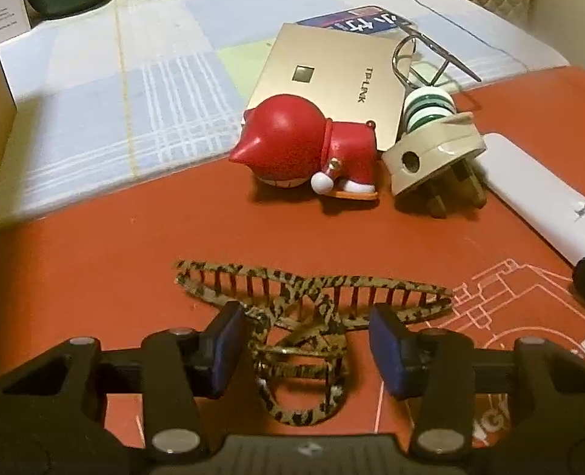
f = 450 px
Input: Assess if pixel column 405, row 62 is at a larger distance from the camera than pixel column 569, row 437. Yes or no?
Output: yes
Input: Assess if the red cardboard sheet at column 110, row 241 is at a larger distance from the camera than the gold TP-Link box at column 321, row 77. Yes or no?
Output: no
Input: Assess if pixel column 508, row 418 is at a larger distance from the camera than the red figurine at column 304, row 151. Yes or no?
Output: no
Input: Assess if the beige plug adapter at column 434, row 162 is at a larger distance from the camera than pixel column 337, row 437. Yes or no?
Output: yes
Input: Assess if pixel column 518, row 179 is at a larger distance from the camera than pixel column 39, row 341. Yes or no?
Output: yes
